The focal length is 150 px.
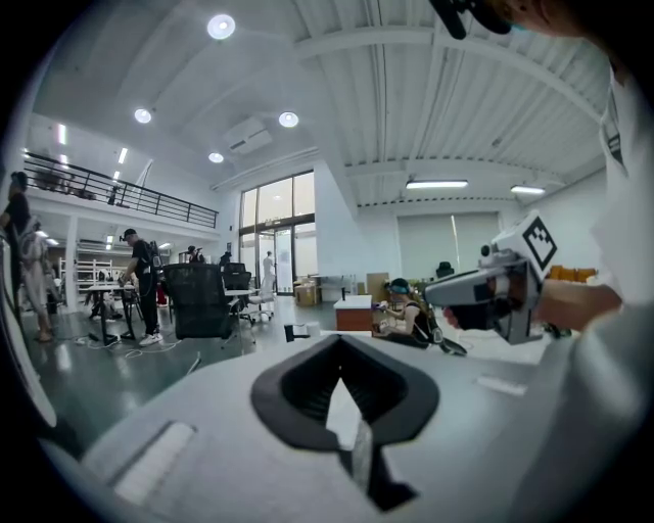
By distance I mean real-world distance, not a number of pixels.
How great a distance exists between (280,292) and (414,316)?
170.63 inches

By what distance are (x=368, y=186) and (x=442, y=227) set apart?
8.291 ft

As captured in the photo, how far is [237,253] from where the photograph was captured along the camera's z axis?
5319 millimetres

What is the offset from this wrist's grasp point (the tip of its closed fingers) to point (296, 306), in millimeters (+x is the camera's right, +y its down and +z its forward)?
(-880, 1089, 3471)

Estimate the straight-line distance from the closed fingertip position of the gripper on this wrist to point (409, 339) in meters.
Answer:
1.739

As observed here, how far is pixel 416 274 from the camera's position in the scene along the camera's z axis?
385.1 cm

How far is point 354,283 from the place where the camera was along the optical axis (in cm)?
394.2

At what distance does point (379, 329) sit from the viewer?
1605mm

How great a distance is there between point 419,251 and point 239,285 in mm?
4231

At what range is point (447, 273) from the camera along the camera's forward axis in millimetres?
3502

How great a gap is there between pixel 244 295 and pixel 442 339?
2813 millimetres

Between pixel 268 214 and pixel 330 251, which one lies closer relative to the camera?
pixel 330 251

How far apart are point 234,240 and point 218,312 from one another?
5.211 metres

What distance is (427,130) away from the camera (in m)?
1.437

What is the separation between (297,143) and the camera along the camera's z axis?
13.428 feet

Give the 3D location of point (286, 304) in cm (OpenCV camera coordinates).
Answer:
(-117.2, 114.5, 372.8)

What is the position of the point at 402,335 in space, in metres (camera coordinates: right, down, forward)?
(0.736, 0.808, 1.465)

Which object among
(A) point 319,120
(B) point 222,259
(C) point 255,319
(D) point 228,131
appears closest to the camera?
(A) point 319,120

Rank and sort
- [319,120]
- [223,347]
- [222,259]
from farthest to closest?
1. [222,259]
2. [223,347]
3. [319,120]

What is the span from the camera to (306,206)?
4.833 m

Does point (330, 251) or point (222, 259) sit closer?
point (330, 251)

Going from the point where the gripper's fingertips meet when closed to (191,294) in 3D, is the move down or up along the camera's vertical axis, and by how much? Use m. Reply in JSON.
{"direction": "down", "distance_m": 0.213}

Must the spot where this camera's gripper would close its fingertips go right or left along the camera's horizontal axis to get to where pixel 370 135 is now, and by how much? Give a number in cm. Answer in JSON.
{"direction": "right", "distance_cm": 48.9}

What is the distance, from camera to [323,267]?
4286 mm

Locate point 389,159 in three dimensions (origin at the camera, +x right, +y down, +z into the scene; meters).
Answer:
(0.918, -1.619, 2.149)

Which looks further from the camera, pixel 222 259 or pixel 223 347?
pixel 222 259

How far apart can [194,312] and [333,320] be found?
2.098m
